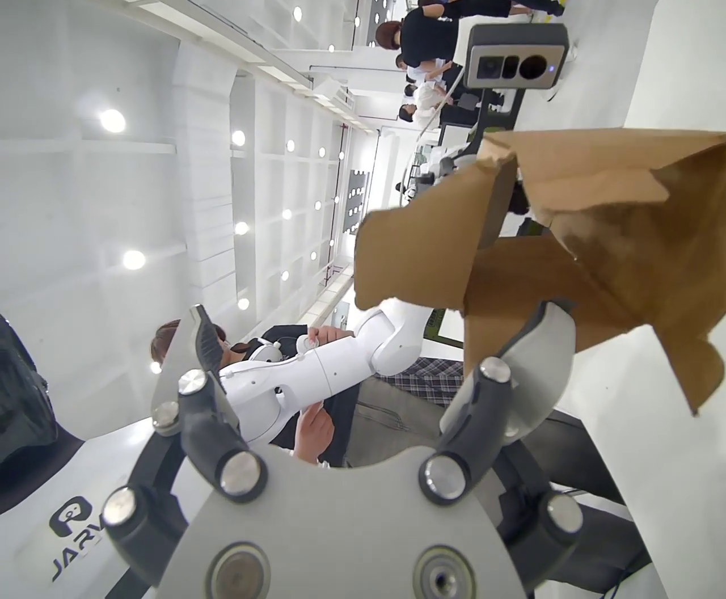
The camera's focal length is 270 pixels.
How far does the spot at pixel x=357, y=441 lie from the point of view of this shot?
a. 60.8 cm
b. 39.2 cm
a
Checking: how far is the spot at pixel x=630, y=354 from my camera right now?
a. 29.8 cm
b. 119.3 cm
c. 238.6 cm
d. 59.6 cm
a
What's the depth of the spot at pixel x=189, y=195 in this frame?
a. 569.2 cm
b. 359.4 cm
b
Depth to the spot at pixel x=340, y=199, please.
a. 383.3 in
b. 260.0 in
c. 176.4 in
b
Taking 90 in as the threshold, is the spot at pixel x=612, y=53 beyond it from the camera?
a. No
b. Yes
a
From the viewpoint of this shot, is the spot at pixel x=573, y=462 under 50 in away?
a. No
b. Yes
b
